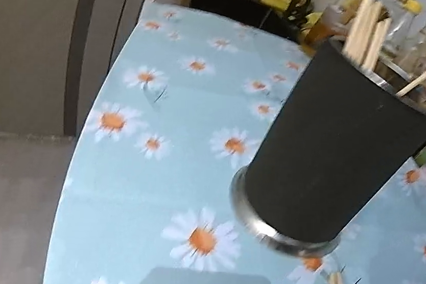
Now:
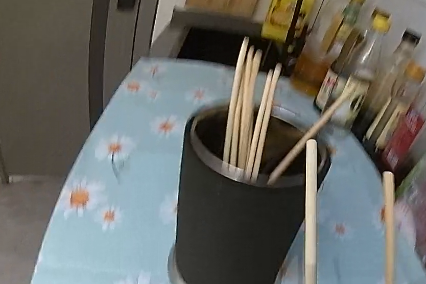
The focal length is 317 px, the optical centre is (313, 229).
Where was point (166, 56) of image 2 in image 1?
[178, 4]
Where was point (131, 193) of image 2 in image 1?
[174, 124]
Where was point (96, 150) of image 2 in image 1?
[125, 78]
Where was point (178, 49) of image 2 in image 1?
[186, 0]
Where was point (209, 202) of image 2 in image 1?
[356, 119]
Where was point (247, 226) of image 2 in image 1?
[382, 151]
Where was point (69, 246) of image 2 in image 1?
[106, 172]
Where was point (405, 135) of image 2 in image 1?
out of view
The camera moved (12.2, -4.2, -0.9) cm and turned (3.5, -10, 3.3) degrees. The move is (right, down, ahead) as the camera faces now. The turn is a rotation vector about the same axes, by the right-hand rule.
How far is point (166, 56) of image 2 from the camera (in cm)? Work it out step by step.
In image 1: (178, 4)
Lens distortion: too large to triangulate
Estimated depth ≈ 62.4 cm
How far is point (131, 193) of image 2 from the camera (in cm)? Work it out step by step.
In image 1: (174, 124)
Lens distortion: too large to triangulate
Estimated depth ≈ 33.4 cm
